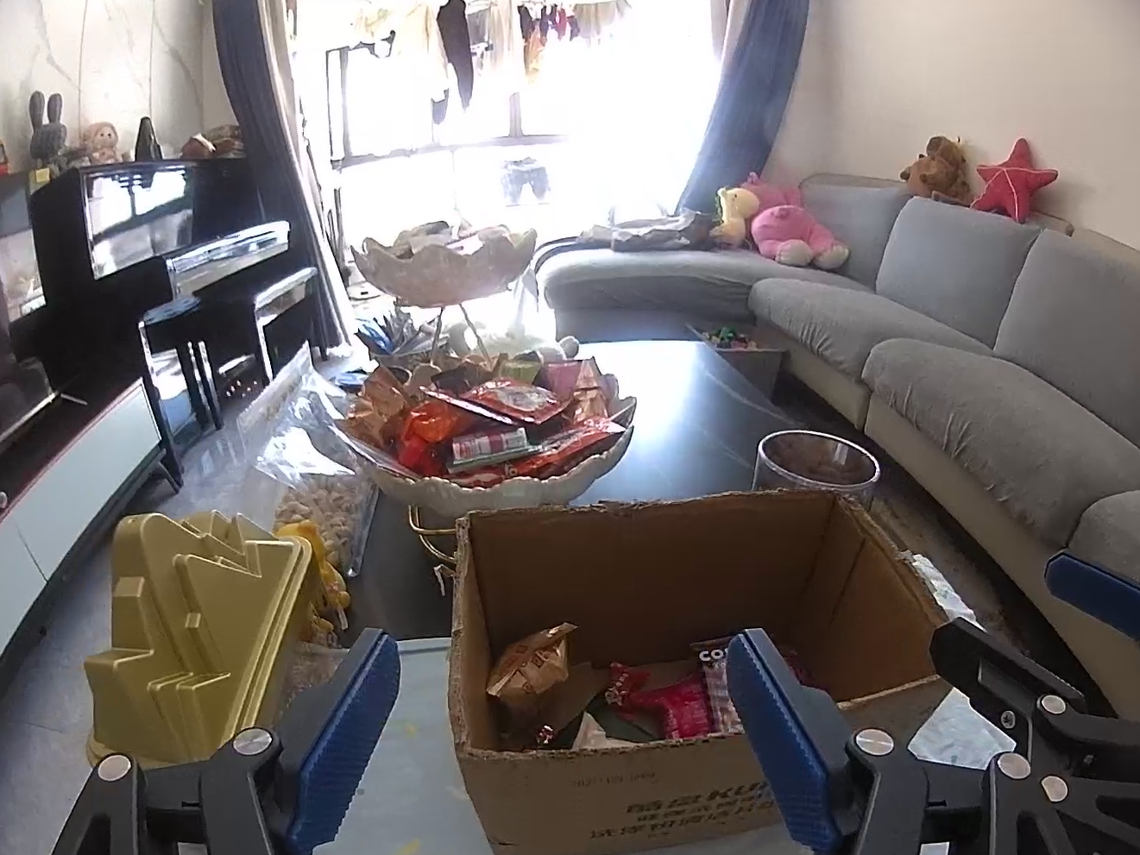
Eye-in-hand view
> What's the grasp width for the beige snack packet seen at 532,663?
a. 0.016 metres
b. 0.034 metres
b.
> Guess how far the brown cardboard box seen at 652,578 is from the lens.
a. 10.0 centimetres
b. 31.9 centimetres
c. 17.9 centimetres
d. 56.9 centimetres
b.
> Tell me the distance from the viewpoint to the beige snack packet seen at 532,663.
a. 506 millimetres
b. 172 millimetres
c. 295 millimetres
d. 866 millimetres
c.
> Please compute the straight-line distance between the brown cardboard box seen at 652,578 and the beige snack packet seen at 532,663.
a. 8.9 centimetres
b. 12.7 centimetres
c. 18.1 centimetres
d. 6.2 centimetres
a.
